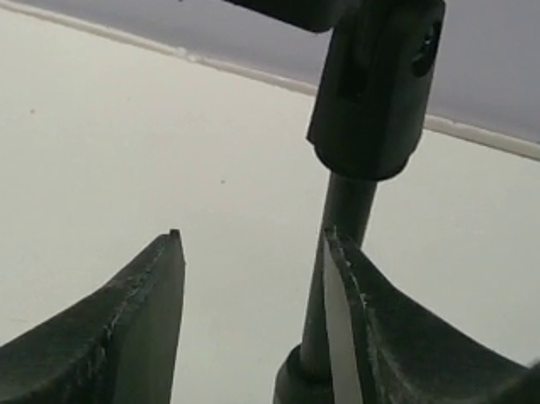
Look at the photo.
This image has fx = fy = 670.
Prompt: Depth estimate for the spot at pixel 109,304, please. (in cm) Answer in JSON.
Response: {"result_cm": 10.5}

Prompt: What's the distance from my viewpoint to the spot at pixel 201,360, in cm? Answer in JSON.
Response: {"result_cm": 37.8}

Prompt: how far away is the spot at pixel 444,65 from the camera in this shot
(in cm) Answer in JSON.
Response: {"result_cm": 52.9}

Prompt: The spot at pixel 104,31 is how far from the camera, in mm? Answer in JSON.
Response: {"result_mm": 615}

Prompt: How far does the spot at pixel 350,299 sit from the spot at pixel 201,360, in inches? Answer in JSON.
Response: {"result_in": 11.3}

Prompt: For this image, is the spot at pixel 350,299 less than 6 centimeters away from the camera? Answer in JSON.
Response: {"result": false}

